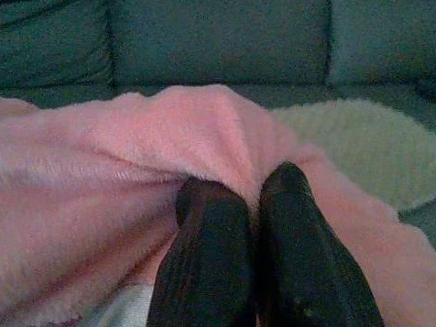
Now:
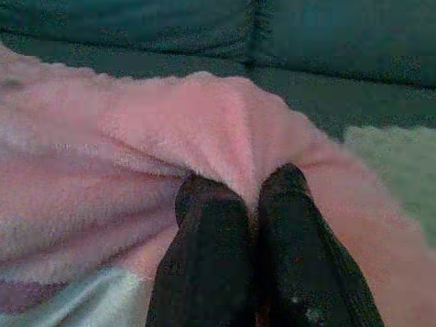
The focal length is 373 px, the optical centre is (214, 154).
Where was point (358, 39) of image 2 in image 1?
[186, 57]
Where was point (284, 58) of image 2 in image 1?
[138, 76]
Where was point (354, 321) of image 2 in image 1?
on the gripper
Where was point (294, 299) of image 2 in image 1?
on the gripper
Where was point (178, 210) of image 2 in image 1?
on the gripper
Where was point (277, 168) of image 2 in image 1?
on the gripper
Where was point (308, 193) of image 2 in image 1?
on the gripper
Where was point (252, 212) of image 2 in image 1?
on the gripper
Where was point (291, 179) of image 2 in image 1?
on the gripper
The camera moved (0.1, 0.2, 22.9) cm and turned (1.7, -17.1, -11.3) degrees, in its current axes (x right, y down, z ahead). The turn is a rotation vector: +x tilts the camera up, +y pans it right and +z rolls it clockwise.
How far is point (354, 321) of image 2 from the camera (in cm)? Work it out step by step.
In image 1: it moves with the camera, so can't triangulate
Estimated depth ≈ 5.6 cm
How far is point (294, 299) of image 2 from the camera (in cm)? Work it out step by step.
In image 1: it moves with the camera, so can't triangulate
Estimated depth ≈ 5.9 cm
